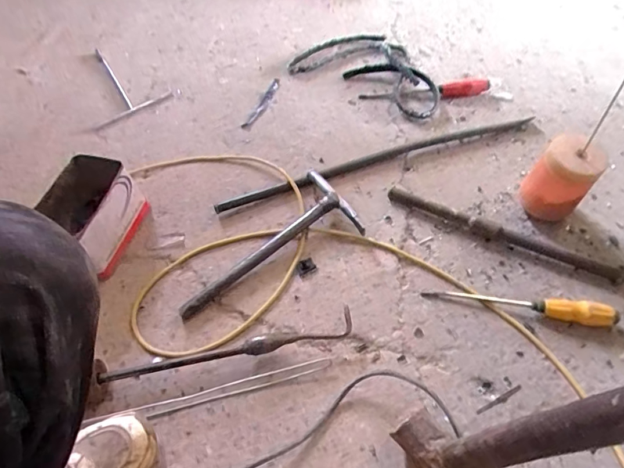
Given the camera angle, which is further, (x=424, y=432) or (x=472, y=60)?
(x=472, y=60)

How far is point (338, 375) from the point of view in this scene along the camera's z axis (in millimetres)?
591

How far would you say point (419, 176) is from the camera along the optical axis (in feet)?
2.627

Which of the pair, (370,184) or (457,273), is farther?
(370,184)

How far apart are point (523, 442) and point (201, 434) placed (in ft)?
1.265

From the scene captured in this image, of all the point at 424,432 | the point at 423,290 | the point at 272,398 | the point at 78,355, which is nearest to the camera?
the point at 78,355

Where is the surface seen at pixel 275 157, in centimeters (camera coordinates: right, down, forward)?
(-7.1, -14.7, 83.1)

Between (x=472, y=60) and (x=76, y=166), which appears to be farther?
(x=472, y=60)

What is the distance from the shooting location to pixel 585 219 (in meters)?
0.724

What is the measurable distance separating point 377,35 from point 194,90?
0.458 metres

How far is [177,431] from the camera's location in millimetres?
571

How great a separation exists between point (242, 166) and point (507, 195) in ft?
1.584

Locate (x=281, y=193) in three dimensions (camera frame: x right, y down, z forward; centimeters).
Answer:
(-5.5, -7.4, 78.0)

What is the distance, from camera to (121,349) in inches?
25.04

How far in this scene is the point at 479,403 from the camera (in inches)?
22.28

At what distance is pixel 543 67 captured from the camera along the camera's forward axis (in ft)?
3.132

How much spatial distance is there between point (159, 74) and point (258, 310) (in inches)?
28.68

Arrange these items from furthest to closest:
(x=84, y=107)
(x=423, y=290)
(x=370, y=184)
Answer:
(x=84, y=107) → (x=370, y=184) → (x=423, y=290)

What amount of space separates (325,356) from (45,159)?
0.686 metres

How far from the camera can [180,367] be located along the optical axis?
23.99 inches

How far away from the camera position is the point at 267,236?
0.726 metres

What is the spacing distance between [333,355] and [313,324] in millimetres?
56

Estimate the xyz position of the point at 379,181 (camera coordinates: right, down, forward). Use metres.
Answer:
(0.123, -0.096, 0.797)
